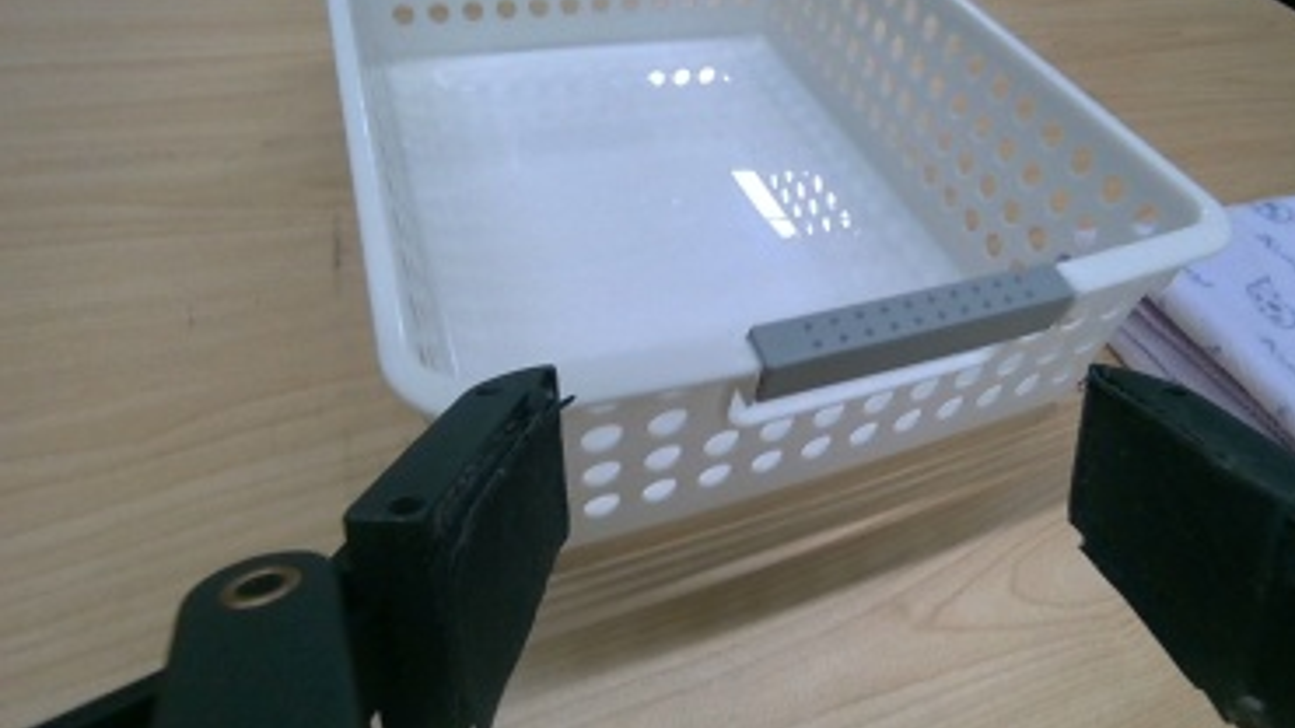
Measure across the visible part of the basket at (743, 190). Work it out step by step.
Physical size ≈ 19.9 cm
Edges: (365, 246), (1216, 246)
Apparent size = 1216 − 365 = 851 px
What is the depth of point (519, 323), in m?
0.250
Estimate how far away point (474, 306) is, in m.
0.251
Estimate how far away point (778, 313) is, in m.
0.269
